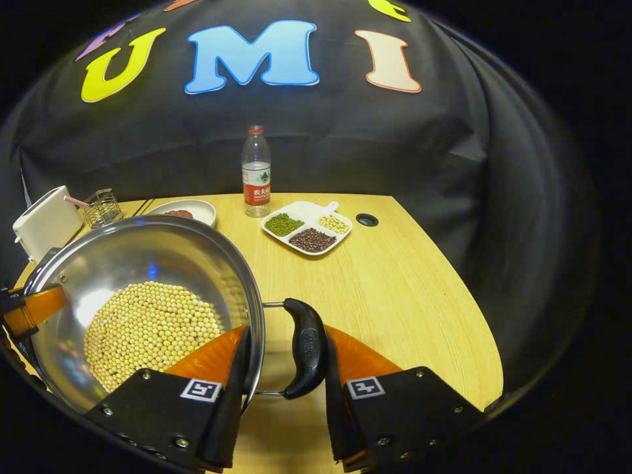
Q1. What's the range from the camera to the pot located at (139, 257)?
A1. I'd estimate 18.4 centimeters.

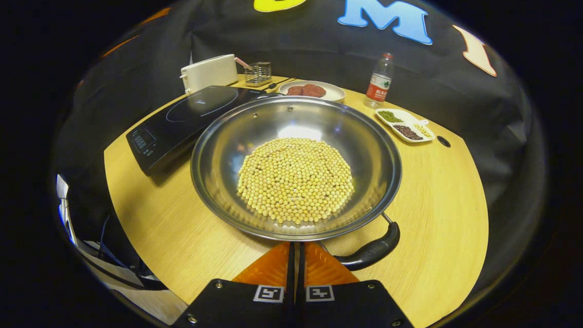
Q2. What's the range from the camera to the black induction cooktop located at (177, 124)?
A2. I'd estimate 27.5 centimeters.

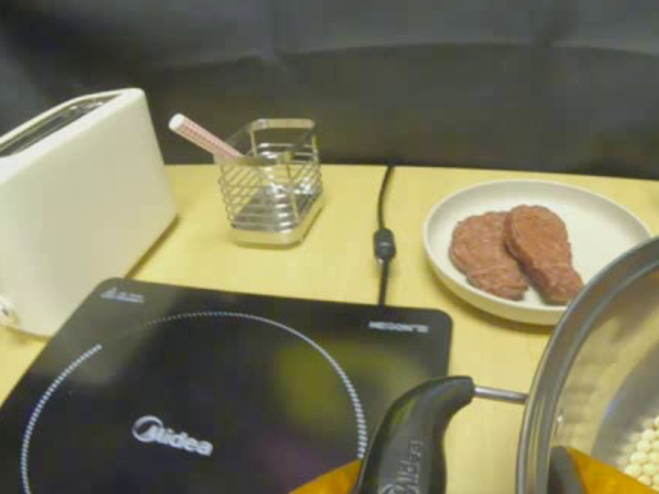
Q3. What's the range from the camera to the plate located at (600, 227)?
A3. I'd estimate 43.4 centimeters.

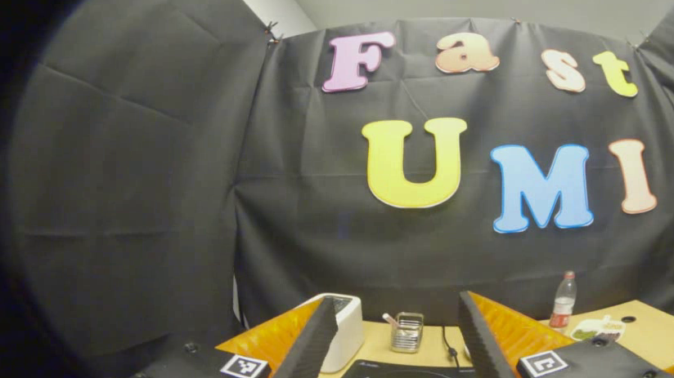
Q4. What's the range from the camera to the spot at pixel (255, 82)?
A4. I'd estimate 116.9 centimeters.

